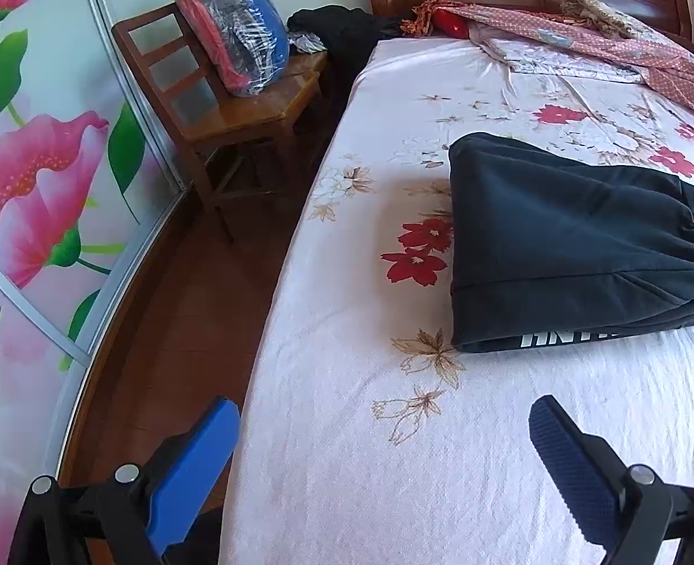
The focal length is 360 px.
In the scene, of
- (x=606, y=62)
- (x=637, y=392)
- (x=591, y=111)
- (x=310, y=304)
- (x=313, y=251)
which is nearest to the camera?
(x=637, y=392)

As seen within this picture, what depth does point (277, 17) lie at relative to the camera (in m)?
0.95

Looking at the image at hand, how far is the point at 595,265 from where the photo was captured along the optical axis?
0.21m

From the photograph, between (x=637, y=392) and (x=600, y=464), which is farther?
(x=637, y=392)

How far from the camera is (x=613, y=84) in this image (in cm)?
62.2

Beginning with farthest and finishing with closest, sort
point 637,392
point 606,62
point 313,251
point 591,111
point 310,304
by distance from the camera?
point 606,62, point 591,111, point 313,251, point 310,304, point 637,392

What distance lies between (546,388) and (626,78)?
986mm

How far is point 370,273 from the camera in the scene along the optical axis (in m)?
0.33

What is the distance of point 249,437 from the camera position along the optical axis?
0.820ft

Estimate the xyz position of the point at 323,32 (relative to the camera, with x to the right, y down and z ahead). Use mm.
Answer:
(-126, -1039, 1206)

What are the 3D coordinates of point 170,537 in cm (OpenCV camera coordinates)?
(-4.5, 6.0, 6.2)

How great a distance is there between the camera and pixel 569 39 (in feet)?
2.48

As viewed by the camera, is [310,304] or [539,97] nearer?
[310,304]

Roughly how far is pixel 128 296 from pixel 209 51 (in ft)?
2.73

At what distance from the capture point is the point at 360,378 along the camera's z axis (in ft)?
0.87

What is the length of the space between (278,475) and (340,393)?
79 millimetres

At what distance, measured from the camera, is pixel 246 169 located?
4.116 ft

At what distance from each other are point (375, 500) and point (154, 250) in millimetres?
1218

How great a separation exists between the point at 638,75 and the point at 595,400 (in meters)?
1.01

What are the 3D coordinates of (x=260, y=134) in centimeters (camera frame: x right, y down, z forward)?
(-22.8, -37.9, 84.0)

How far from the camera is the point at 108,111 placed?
0.90 metres

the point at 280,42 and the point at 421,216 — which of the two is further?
the point at 280,42

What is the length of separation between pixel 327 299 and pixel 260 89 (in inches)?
37.93
